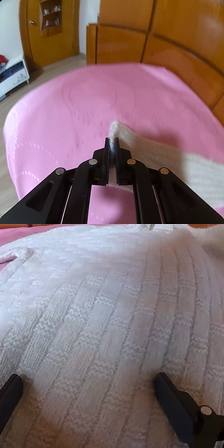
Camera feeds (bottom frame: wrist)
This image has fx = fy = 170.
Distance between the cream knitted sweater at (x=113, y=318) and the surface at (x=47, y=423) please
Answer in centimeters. 9.5 cm
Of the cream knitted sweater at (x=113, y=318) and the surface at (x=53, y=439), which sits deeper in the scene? the cream knitted sweater at (x=113, y=318)
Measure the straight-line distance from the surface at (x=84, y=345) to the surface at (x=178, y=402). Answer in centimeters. 7.7 cm
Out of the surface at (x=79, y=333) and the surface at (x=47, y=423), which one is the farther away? the surface at (x=79, y=333)
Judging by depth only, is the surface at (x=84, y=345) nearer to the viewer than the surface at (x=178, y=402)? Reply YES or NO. NO
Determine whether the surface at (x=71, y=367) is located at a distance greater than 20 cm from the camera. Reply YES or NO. NO
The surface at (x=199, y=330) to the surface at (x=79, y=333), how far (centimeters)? 10.1 cm
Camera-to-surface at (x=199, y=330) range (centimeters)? 12.9 cm
